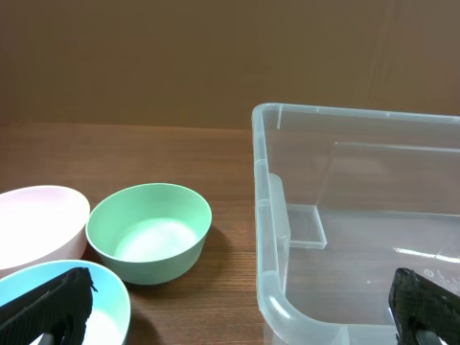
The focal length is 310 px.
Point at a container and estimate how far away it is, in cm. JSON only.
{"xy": [149, 221], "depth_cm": 36.1}
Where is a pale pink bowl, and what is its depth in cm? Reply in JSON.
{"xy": [17, 231], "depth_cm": 32.5}
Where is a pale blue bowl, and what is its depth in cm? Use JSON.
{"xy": [109, 319], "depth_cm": 25.2}
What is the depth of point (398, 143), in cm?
35.9
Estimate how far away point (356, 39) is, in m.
0.541
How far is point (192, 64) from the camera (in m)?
0.550
